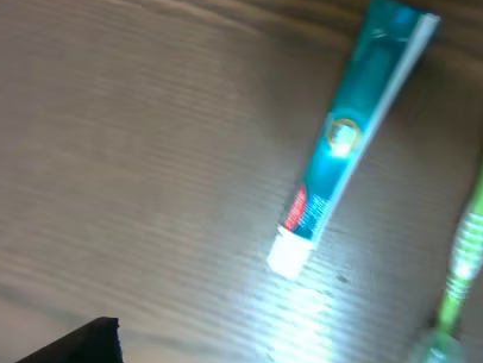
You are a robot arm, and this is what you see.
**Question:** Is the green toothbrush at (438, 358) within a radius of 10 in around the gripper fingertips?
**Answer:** Yep.

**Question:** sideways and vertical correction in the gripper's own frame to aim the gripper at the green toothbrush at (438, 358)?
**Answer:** Right: 3.2 in, down: 4.0 in.

